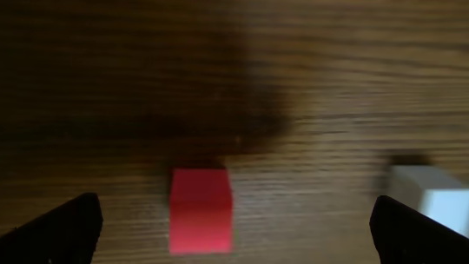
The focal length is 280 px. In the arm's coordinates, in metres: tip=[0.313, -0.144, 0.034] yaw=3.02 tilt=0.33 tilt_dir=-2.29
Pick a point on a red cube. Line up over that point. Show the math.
Red cube: pixel (200, 210)
Where the gripper would land: (226, 180)
Offset right in the image: about -0.011 m
Offset up in the image: about -0.006 m
Image right, in the arm's axes = (cos(yaw), sin(yaw)) = (cos(3.02), sin(3.02)) = (-0.993, 0.121)
Image up, in the arm's axes = (-sin(yaw), cos(yaw)) = (-0.121, -0.993)
Move = offset right * image right + offset up * image up = -0.011 * (-0.993, 0.121) + (-0.006) * (-0.121, -0.993) = (0.012, 0.005) m
New position = tip + move = (0.313, -0.144) + (0.012, 0.005) = (0.325, -0.139) m
Distance to move = sqrt(0.012^2 + 0.005^2) = 0.013 m
Lined up before the move (within 0.02 m)? 0.013 < 0.02, so yes
